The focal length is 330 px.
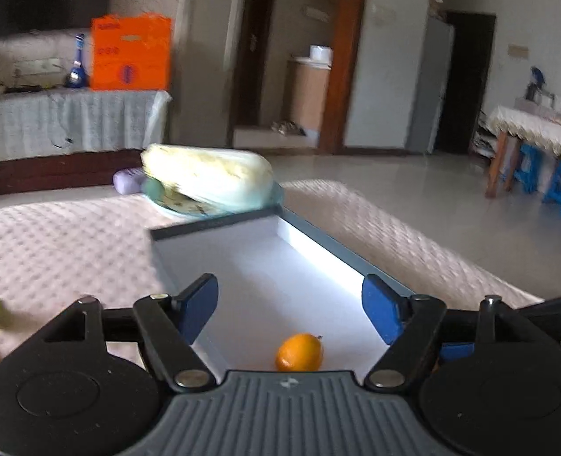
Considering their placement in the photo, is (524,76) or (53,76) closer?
(53,76)

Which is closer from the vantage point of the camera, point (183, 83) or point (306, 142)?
point (183, 83)

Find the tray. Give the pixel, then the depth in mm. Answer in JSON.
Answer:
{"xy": [212, 229], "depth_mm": 374}

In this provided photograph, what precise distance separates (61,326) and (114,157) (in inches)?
68.06

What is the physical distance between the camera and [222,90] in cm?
203.8

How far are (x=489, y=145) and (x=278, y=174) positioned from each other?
302.1 centimetres

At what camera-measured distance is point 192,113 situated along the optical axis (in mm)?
2018

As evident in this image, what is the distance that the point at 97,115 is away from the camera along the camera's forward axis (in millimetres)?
1402

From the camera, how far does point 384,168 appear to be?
2740 mm

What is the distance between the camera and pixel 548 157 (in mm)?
2646

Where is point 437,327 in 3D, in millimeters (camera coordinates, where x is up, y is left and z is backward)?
(-28, -42, -79)

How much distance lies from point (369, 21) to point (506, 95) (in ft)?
7.993

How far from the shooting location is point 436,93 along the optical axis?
118.99 inches

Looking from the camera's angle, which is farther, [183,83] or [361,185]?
[361,185]

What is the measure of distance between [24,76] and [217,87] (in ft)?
4.317

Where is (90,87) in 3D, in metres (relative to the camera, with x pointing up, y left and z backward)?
(0.722, 1.025, -1.425)

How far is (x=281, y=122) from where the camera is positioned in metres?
3.517

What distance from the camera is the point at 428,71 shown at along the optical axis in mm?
2830
